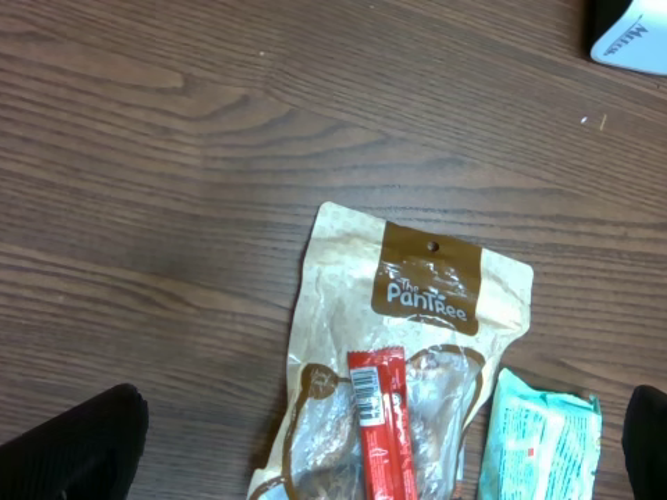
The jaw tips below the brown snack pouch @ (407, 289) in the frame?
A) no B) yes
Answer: B
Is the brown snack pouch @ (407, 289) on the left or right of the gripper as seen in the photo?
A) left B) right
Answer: B
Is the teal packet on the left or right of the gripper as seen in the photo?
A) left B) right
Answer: B
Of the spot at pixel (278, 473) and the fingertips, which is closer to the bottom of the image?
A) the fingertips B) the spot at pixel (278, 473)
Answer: B
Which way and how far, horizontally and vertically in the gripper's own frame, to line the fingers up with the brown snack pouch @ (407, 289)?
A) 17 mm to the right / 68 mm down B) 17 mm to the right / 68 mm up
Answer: A
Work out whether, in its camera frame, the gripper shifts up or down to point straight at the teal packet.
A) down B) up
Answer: A
